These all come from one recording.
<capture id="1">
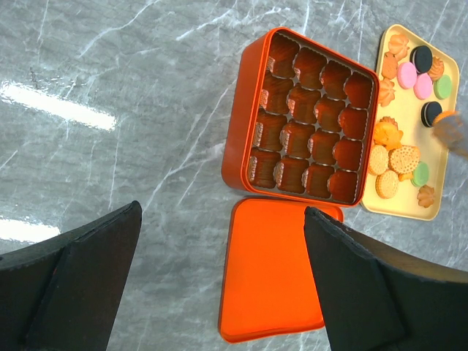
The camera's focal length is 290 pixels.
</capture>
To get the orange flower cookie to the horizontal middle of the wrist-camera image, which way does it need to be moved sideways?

Left.

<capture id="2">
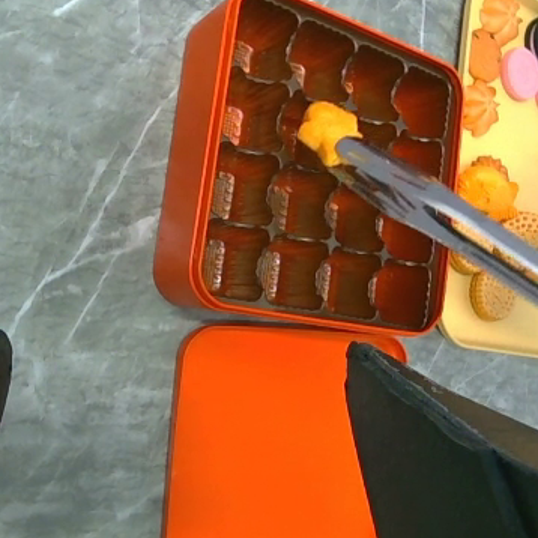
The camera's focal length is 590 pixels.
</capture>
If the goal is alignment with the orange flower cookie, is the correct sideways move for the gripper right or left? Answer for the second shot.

Right.

